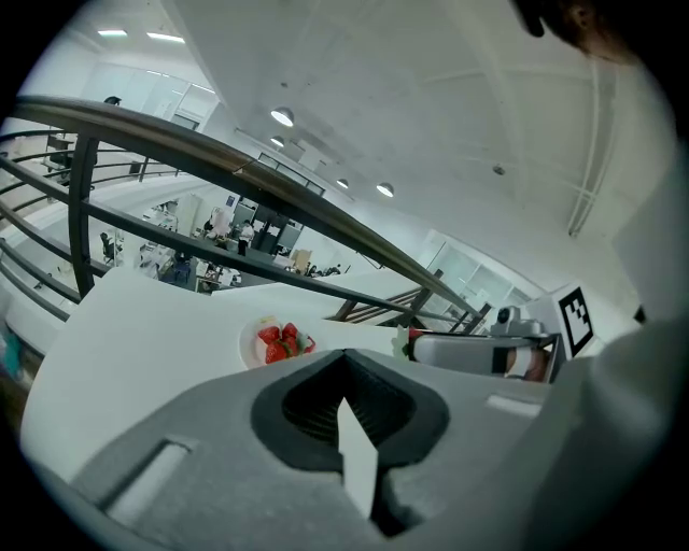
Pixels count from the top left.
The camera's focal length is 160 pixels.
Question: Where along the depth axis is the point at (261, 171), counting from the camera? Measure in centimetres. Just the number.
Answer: 28.5

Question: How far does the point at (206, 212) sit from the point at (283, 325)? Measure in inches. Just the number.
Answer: 319.3

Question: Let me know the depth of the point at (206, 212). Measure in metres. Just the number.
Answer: 5.410

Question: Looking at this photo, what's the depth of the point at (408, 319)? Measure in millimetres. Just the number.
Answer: 950

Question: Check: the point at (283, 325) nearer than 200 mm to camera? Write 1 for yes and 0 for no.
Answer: 0

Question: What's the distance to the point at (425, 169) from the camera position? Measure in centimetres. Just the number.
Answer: 388.9

